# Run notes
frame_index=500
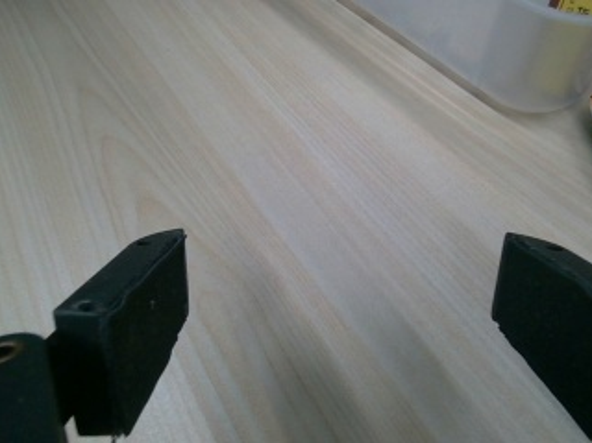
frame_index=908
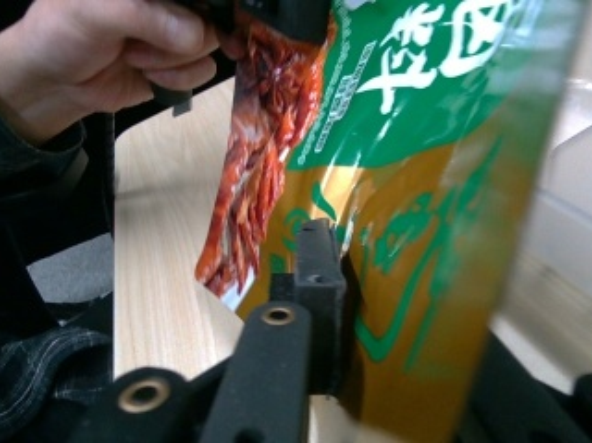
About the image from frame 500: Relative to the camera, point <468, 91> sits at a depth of 17.9 centimeters.
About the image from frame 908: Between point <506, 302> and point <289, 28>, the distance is 14.3 centimeters.
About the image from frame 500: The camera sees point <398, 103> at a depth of 17.9 centimeters.
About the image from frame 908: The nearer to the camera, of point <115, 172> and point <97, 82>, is point <97, 82>.
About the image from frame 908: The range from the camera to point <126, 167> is 39.8 centimeters.
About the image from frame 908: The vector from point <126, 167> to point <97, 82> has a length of 18.0 centimeters.
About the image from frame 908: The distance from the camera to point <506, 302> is 17.2 centimeters.
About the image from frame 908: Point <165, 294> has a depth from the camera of 24.7 centimeters.
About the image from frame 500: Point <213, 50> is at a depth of 20.9 centimeters.
